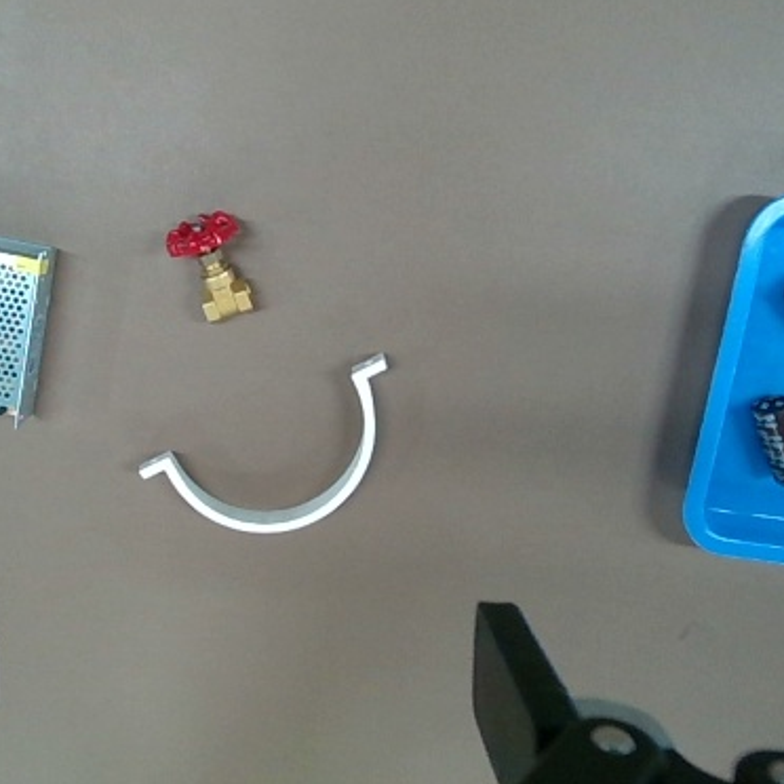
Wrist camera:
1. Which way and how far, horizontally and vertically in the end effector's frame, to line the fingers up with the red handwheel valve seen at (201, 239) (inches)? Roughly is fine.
left by 2 in, up by 4 in
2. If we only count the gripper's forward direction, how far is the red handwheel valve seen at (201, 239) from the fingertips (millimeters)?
398 mm
